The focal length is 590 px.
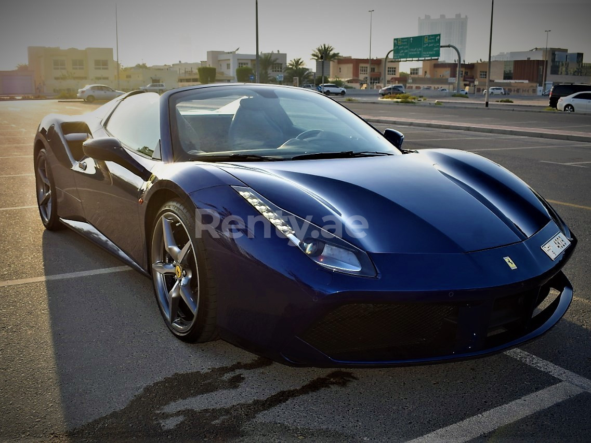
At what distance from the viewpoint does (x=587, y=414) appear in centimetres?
235

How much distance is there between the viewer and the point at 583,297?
3.70 meters

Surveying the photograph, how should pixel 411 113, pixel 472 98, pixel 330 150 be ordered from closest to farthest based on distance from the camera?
pixel 330 150 < pixel 411 113 < pixel 472 98

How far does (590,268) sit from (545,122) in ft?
64.3

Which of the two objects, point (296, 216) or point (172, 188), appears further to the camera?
point (172, 188)

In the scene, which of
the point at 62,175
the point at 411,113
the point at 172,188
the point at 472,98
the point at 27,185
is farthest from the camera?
the point at 472,98

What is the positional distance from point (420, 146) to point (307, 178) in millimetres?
10448

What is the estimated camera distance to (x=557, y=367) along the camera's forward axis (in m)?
2.76

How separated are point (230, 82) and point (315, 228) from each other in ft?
6.95

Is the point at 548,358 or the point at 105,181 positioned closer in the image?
the point at 548,358

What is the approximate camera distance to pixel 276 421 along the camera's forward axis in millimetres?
2286

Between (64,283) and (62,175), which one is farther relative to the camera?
(62,175)

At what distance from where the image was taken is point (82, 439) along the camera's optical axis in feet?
7.07

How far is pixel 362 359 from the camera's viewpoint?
2289 millimetres

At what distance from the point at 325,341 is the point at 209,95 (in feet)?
7.06

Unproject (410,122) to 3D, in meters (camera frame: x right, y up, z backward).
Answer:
(3.93, 3.38, -20.20)

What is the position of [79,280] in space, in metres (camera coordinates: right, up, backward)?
(-1.47, -0.40, -3.98)

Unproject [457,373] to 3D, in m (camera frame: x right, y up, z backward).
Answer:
(0.74, -0.69, -2.71)

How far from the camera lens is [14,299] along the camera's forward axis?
11.8 feet

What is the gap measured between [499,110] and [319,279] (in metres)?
32.0

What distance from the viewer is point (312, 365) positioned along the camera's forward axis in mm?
2344

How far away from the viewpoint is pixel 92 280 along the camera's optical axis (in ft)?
13.1

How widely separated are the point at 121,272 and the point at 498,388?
105 inches
